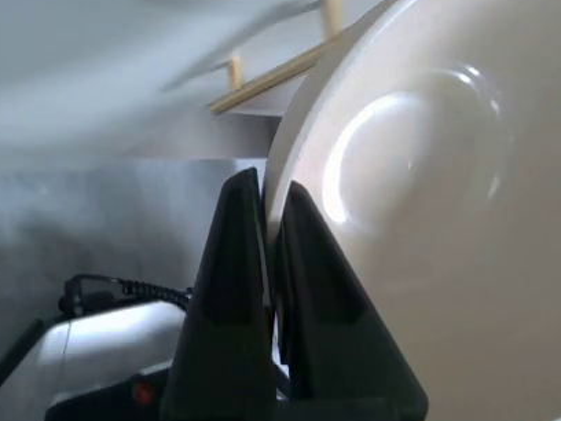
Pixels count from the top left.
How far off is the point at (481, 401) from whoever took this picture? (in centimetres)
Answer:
Looks like 14.6 cm.
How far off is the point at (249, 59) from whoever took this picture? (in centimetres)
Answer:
Looks like 28.6 cm.
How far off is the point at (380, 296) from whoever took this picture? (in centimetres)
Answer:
Looks like 16.3 cm.
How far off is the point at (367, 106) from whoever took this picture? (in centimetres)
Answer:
Looks like 14.8 cm.
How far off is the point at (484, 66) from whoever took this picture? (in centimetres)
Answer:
Looks like 14.8 cm.
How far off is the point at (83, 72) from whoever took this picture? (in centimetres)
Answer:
Looks like 25.8 cm.
